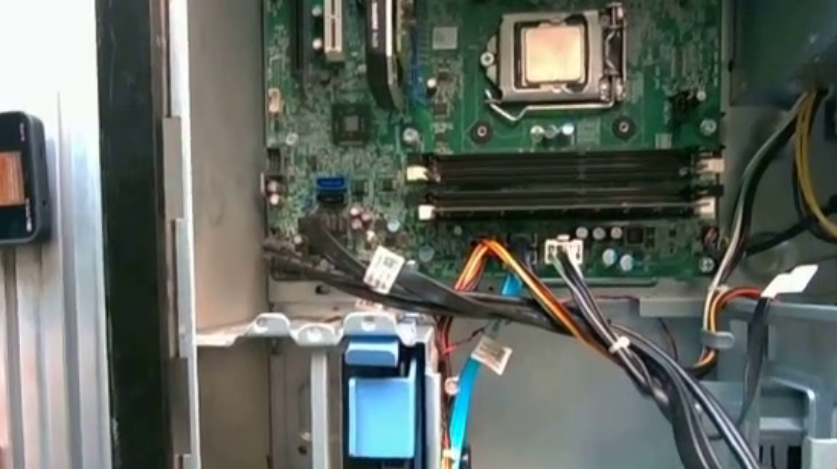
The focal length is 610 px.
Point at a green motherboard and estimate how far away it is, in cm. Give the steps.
Location: (538, 105)
Edges: (267, 113), (720, 113)
Size in pixels = 720 - 267 = 453 px
Actual size ≈ 24.2 cm
Depth = focal length · actual size / size in pixels = 610 · 24.2 / 453 = 32.6 cm
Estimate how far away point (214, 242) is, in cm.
26.6
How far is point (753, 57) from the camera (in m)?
0.299
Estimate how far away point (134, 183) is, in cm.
18.4
